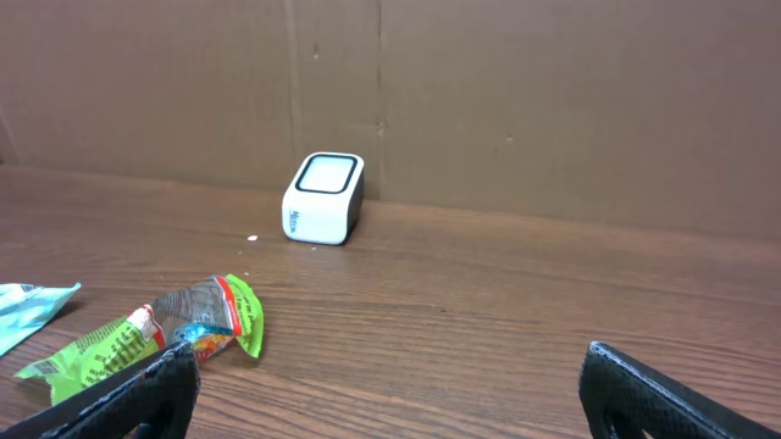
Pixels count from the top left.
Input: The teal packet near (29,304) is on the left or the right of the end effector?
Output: left
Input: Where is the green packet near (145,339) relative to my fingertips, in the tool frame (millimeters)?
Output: left: 177mm, down: 128mm, forward: 150mm
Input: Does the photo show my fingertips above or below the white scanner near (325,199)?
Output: below
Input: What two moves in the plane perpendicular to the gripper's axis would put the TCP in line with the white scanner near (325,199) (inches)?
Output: left: 3.2in, down: 4.7in
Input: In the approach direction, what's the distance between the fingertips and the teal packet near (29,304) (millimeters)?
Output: approx. 226mm
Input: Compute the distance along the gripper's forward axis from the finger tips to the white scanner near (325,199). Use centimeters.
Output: approx. 40.2cm
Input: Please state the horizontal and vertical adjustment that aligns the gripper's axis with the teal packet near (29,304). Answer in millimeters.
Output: left: 336mm, down: 155mm
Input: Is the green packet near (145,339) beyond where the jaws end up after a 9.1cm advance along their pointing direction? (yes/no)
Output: yes
